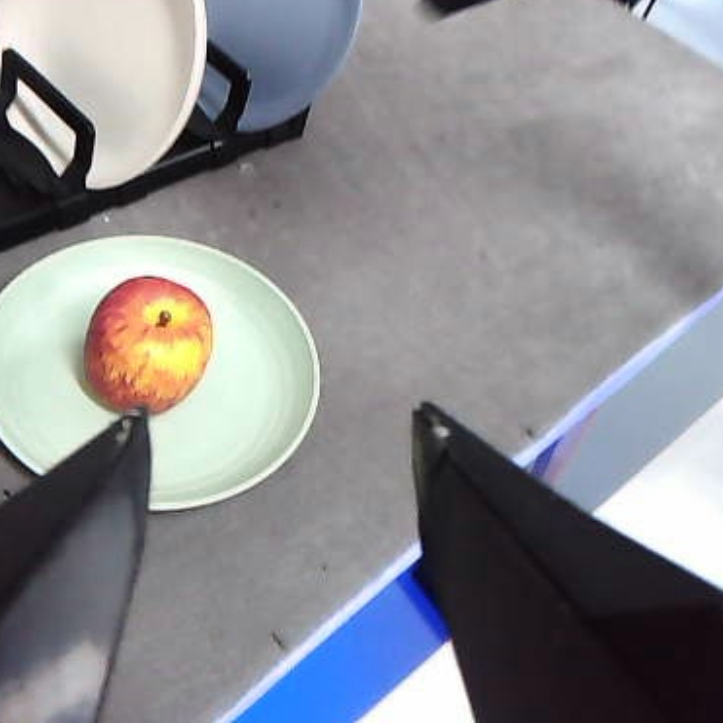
- distance camera to the apple at column 149, row 332: 0.477 m
- L/R of the apple at column 149, row 332 w.r.t. gripper: Left
- the green plate at column 244, row 419 separation from fingertips: 0.398 m
